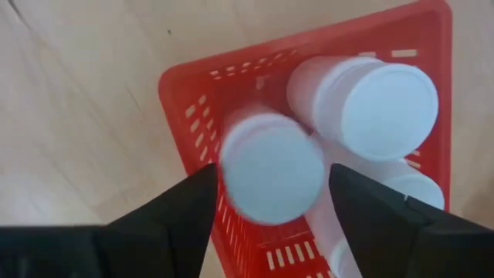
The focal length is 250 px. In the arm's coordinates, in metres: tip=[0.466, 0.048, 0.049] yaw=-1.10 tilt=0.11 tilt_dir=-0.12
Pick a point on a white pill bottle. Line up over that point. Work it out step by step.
White pill bottle: at (272, 166)
Where the gripper would land: (272, 182)
Offset right in the picture ≈ -0.003 m
Offset up in the picture ≈ 0.013 m
Picture right, in the arm's axes = (cos(yaw), sin(yaw)) = (cos(-1.10), sin(-1.10)) = (0.454, -0.891)
Picture up, in the arm's axes = (-sin(yaw), cos(yaw)) = (0.891, 0.454)
Move = offset right × picture right + offset up × picture up = -0.003 × (0.454, -0.891) + 0.013 × (0.891, 0.454) = (0.010, 0.009) m
Target = tip + move = (0.466, 0.048) + (0.010, 0.009) = (0.476, 0.057) m
Distance to move = √(0.010² + 0.009²) = 0.013 m
Lined up to begin with (within 0.02 m)? 0.013 < 0.02, so yes
